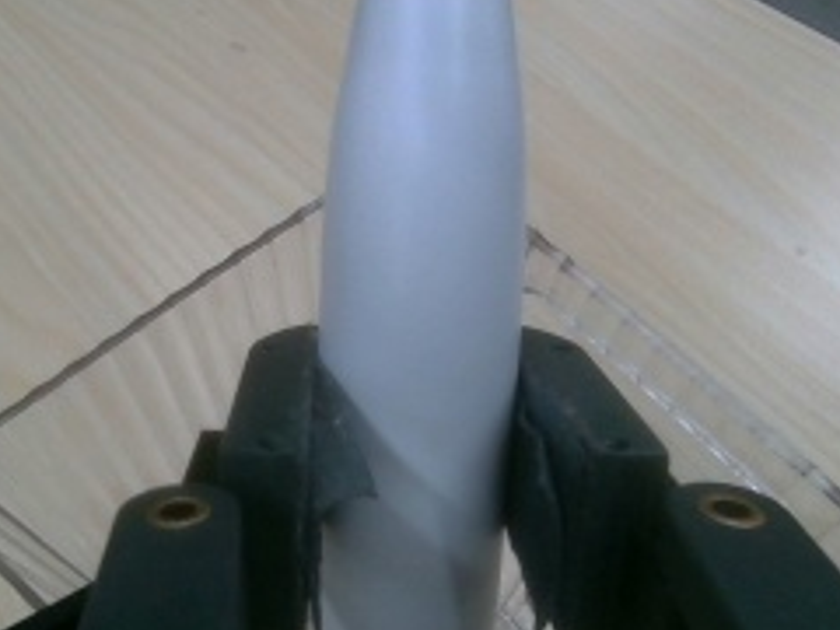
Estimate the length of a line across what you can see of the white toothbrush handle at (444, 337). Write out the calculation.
Physical span ≈ 2.4 cm
Edge pixels: (318, 331), (521, 341)
Apparent span = √((521 − 318)² + (341 − 331)²) = 203 px
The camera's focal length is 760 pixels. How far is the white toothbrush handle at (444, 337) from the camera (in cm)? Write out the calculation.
Distance from the camera = focal length × physical span / apparent span = 760 × 2.4 / 203 = 9.0 cm
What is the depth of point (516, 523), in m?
0.090
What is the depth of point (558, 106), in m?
0.304
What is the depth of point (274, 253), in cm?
26.6
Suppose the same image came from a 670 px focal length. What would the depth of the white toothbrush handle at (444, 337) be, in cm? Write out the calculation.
Distance from the camera = focal length × physical span / apparent span = 670 × 2.4 / 203 = 7.9 cm
